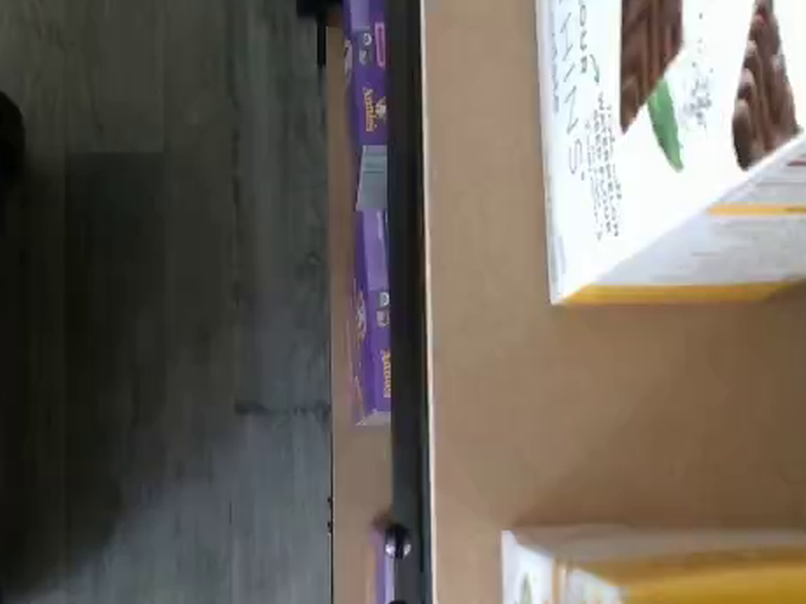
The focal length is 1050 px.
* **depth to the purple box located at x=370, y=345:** 70 centimetres
